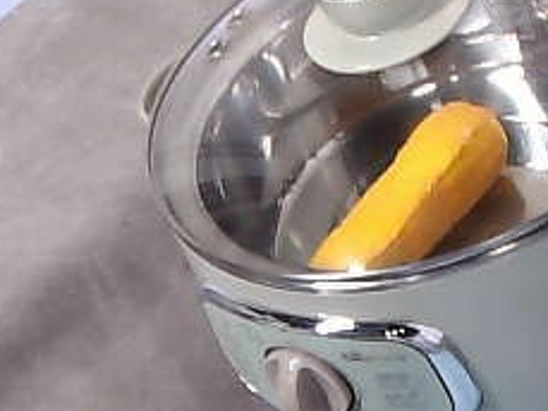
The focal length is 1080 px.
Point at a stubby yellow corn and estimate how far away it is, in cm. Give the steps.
Position in the image: (410, 185)
Endpoints: (383, 170), (446, 232)
Apparent size = √((446 - 383)² + (232 - 170)²) = 88 px
True size ≈ 4.0 cm
Distance = focal length · true size / apparent size = 1080 · 4.0 / 88 = 49.1 cm
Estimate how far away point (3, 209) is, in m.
0.751
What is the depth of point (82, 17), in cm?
89.3
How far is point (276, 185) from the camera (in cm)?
52.8
